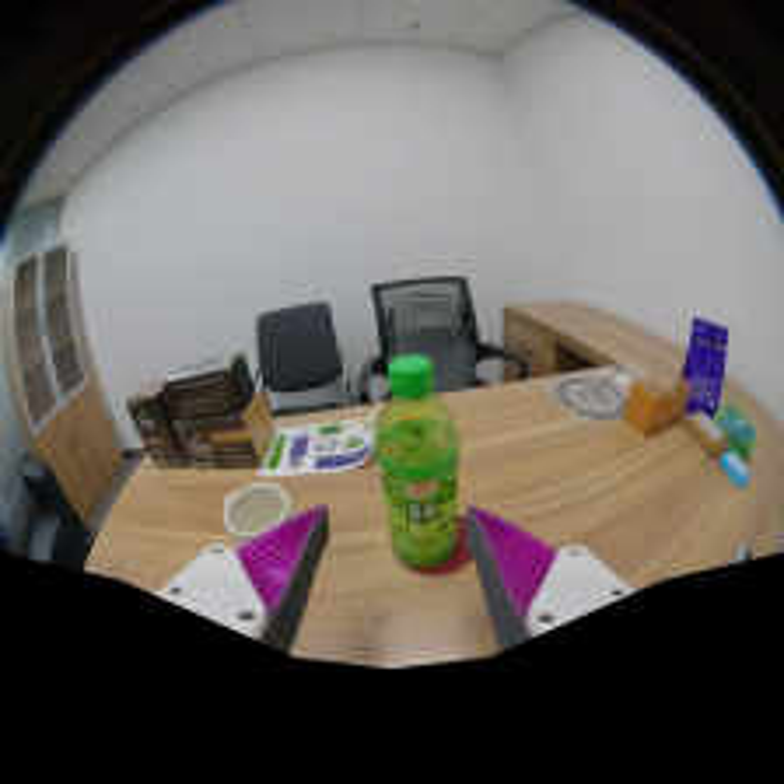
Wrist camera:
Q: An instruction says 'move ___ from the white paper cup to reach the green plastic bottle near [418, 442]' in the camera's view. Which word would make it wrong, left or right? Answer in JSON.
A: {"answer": "left"}
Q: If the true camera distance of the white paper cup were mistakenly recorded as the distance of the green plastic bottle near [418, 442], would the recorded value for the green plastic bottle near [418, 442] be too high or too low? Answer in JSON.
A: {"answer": "too high"}
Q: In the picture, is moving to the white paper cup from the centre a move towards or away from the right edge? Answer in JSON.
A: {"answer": "away from"}
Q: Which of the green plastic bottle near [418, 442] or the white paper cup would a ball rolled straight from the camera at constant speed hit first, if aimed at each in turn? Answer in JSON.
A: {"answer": "the green plastic bottle"}
